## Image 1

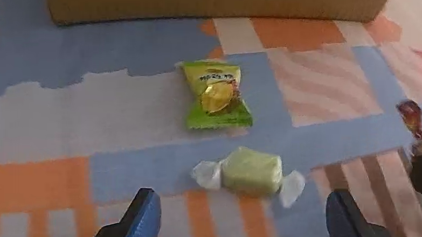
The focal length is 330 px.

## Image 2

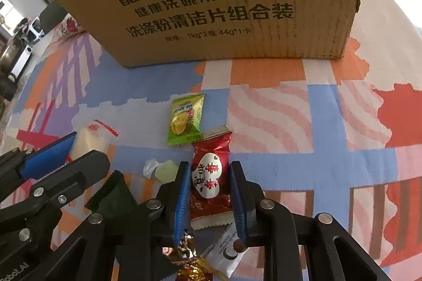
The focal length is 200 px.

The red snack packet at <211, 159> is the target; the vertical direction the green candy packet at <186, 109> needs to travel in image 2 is down.
